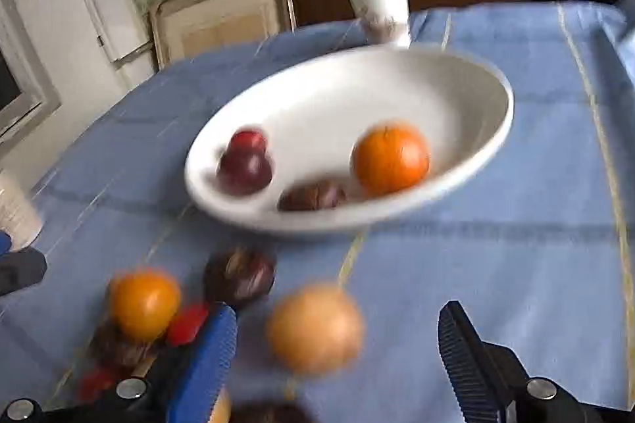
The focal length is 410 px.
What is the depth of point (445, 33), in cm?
47.9
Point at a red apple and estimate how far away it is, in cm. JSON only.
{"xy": [246, 166], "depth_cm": 27.5}
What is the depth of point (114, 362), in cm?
18.3
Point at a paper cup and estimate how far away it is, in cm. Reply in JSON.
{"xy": [381, 12], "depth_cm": 44.0}
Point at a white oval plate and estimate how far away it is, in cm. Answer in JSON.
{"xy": [468, 87], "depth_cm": 31.7}
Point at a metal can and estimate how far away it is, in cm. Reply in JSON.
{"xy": [4, 202], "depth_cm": 32.5}
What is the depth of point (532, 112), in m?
0.306
